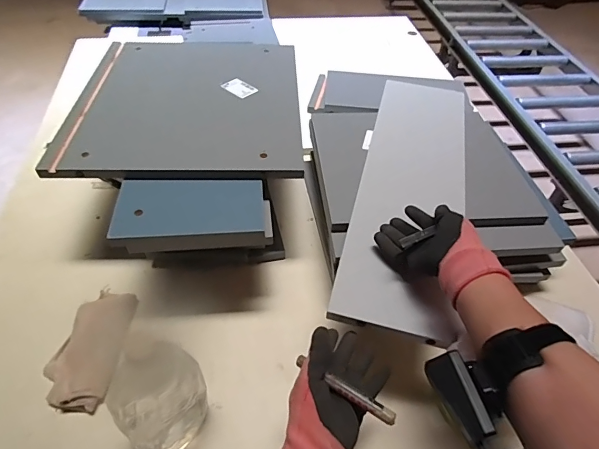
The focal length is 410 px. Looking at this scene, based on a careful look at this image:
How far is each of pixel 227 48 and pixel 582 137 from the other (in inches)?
88.32

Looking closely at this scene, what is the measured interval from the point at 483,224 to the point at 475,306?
32.7 centimetres

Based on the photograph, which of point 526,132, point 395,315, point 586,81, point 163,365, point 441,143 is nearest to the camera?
point 163,365

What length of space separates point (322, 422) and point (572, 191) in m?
1.689

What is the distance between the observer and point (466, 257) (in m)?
0.415

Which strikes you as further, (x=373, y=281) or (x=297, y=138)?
(x=297, y=138)

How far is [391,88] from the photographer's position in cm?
83.4

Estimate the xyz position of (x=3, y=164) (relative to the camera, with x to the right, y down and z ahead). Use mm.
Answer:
(-1446, -294, 2016)

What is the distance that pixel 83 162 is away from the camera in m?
0.596

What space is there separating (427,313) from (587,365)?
0.650 ft

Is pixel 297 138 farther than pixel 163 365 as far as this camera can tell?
Yes

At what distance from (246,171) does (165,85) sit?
0.284 meters

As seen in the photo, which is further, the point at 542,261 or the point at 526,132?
the point at 526,132

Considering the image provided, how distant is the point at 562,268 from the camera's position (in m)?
0.692

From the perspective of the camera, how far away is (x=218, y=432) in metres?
0.521

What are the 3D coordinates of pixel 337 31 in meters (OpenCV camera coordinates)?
(0.125, -0.640, 1.368)

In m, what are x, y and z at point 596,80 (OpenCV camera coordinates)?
(1.602, -0.779, 2.225)

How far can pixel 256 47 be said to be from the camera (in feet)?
2.815

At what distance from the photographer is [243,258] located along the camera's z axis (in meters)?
0.674

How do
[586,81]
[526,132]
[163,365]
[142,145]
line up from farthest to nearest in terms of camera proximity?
[586,81]
[526,132]
[142,145]
[163,365]

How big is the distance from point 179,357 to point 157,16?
7.104ft

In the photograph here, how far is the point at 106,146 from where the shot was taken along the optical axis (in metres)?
0.626

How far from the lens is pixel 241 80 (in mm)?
763
